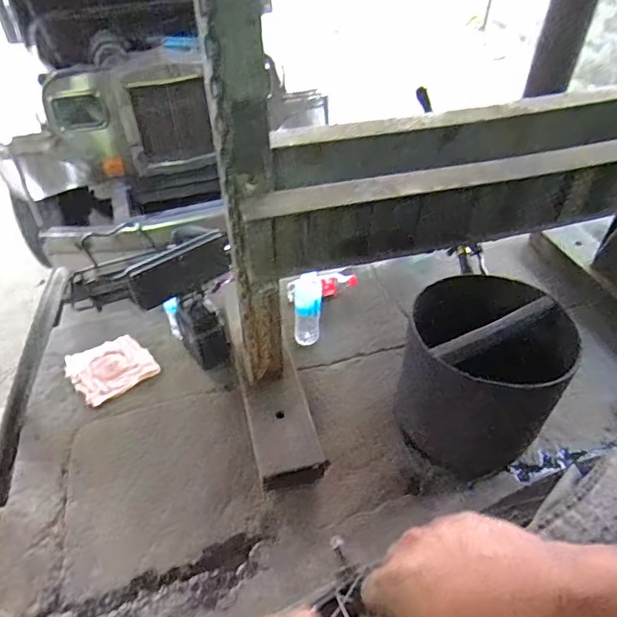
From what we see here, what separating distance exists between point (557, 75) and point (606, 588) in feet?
5.54

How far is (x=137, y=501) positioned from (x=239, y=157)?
690 mm

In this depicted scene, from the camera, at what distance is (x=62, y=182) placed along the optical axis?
234.3 cm

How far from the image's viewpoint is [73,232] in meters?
2.07

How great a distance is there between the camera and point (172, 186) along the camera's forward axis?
8.180 ft

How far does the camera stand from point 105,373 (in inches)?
47.42

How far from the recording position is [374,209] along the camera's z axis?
813mm

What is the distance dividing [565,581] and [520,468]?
0.86 metres

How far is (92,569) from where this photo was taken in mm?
898

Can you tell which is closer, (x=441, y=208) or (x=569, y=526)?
(x=569, y=526)

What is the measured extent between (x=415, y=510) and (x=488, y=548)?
74.3 centimetres

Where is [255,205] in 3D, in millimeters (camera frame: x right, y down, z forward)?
(-80, -155, 764)

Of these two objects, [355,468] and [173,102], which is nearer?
[355,468]

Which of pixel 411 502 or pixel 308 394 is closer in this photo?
pixel 411 502

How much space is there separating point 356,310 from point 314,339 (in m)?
0.16

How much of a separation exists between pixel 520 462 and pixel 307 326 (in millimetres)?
565

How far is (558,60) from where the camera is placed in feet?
5.03

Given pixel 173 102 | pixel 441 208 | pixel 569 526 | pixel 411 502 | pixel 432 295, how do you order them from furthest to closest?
pixel 173 102, pixel 432 295, pixel 411 502, pixel 441 208, pixel 569 526

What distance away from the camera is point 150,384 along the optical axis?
1193 millimetres

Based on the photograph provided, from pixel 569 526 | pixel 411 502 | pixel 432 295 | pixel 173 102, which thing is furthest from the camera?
pixel 173 102

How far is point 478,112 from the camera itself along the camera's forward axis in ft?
3.30

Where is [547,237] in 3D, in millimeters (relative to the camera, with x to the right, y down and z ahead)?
(722, -214, 1531)

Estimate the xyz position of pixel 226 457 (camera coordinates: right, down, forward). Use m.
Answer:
(-0.169, 0.308, 1.044)
